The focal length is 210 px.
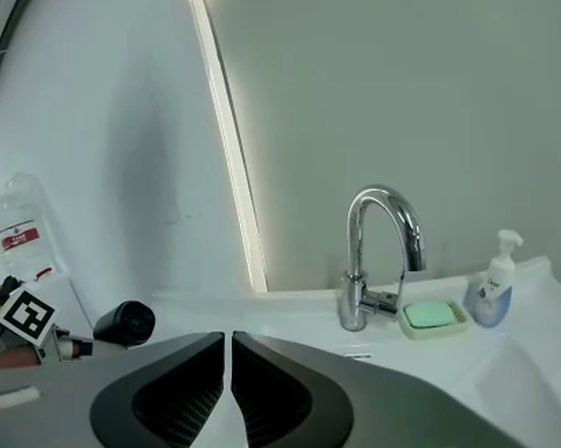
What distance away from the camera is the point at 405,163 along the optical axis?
44.1cm

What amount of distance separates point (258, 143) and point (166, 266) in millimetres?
411

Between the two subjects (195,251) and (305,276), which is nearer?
(195,251)

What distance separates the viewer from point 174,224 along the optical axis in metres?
0.462

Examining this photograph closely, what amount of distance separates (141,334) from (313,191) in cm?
45.8

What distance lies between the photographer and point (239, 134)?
0.507m

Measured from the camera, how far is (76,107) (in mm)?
435

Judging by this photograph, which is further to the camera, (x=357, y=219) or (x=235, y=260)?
(x=235, y=260)

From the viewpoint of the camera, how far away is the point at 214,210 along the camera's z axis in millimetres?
432

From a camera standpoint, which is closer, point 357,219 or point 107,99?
point 357,219

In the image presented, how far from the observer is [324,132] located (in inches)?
18.30

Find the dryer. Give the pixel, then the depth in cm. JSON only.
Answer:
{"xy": [124, 325], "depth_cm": 22.2}

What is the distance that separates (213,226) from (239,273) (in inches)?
5.41

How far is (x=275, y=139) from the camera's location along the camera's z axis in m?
0.492

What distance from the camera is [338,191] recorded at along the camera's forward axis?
1.611ft

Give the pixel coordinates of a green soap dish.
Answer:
(432, 315)

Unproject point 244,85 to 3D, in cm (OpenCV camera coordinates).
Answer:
(-7.5, -35.3, 47.1)

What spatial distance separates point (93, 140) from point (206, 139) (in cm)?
41.4

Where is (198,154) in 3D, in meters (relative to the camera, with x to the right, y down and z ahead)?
(-0.171, -0.154, 0.409)
